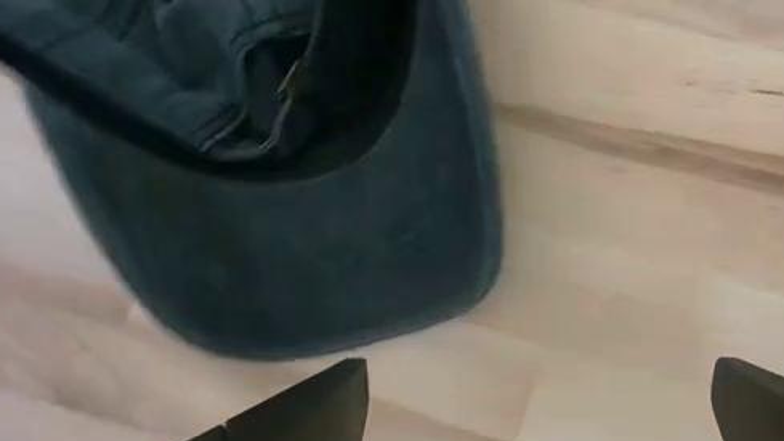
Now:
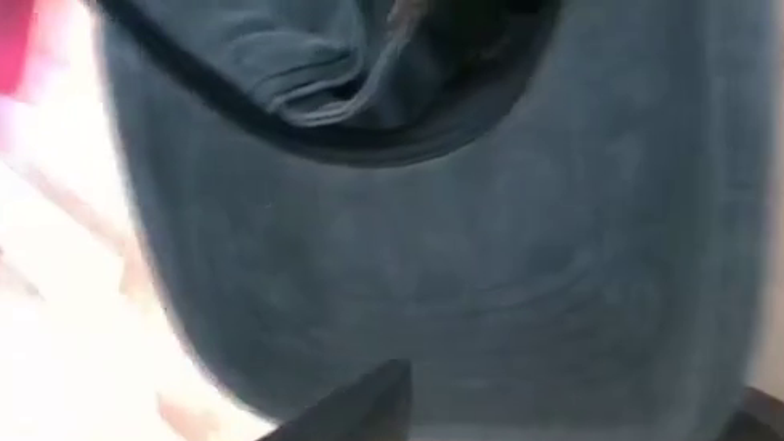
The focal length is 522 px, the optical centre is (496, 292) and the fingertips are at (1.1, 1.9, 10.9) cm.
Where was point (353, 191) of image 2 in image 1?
[258, 199]
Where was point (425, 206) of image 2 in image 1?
[313, 203]
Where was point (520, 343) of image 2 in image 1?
[387, 272]
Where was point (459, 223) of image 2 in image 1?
[337, 211]
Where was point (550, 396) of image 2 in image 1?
[408, 296]
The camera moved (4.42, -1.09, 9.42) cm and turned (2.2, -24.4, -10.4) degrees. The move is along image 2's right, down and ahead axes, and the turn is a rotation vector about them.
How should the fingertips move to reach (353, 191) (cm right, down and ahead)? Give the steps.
Match in image 1: (258, 199)
Lens distortion: small
Corrected for the turn = (258, 199) rotated by (-2.2, 24.4, 10.4) degrees = (511, 208)
Shift in x = 511 - 353 = 158 px
Pixels from centre = 511 - 496 = 15 px
Depth = (focal length * move right - pixels from centre * move ahead) / shift = (522 * 4.42 - 15 * 9.42) / 158 = (2307.24 - 141.3) / 158 = 2165.94 / 158 = 13.7 cm
Right of the camera = (x - centre x) * depth / focal length = (353 - 496) * 13.7 / 522 = -3.8 cm
Down from the camera = (y - centre y) * depth / focal length = (191 - 292) * 13.7 / 522 = -2.7 cm
From the fingertips = (right, down, depth) - fingertips = (-3.8, -2.7, 13.7) - (1.1, 1.9, 10.9) = (-4.9, -4.6, 2.8) cm
Would the fingertips close on that exact spot? no
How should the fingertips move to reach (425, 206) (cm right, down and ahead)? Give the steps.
Match in image 1: (313, 203)
Lens distortion: small
Corrected for the turn = (313, 203) rotated by (-2.2, 24.4, 10.4) degrees = (558, 217)
Shift in x = 558 - 425 = 133 px
Pixels from centre = 558 - 496 = 62 px
Depth = (focal length * move right - pixels from centre * move ahead) / shift = (522 * 4.42 - 62 * 9.42) / 133 = (2307.24 - 584.04) / 133 = 1723.2 / 133 = 13.0 cm
Right of the camera = (x - centre x) * depth / focal length = (425 - 496) * 13.0 / 522 = -1.8 cm
Down from the camera = (y - centre y) * depth / focal length = (206 - 292) * 13.0 / 522 = -2.1 cm
From the fingertips = (right, down, depth) - fingertips = (-1.8, -2.1, 13.0) - (1.1, 1.9, 10.9) = (-2.9, -4.0, 2.1) cm
Would the fingertips close on that exact spot? no
